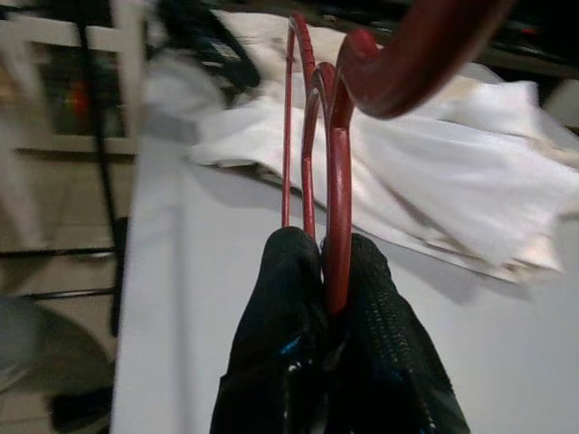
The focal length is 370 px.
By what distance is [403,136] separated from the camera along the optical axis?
12.35 inches

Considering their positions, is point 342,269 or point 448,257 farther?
point 448,257

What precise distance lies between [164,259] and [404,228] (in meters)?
0.21

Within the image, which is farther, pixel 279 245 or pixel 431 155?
pixel 431 155

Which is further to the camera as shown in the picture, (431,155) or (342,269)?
(431,155)

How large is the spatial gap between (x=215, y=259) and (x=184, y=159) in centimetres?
11.0

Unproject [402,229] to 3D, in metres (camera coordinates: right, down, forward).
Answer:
(0.099, 0.013, 0.329)

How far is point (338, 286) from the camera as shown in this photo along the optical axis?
0.07 meters

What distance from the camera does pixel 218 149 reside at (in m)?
0.32

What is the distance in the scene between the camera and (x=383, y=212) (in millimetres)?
334

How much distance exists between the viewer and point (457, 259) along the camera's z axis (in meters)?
0.32

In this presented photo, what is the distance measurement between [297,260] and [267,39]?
1.528ft

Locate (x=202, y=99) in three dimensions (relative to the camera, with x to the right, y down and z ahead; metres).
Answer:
(-0.095, -0.122, 0.390)

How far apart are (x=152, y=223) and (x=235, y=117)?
134 mm

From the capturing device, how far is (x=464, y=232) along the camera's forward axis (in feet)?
0.99

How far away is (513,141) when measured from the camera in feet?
0.93

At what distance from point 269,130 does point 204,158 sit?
62 mm

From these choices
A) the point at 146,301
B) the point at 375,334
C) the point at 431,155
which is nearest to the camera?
the point at 375,334

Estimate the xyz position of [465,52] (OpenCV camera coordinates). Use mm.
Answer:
(21, -20, 45)

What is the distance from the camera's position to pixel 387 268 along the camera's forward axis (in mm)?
77

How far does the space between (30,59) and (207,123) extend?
0.99m

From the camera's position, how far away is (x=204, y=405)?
19.4 centimetres

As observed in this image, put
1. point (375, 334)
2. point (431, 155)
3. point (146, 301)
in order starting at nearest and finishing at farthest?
1. point (375, 334)
2. point (146, 301)
3. point (431, 155)
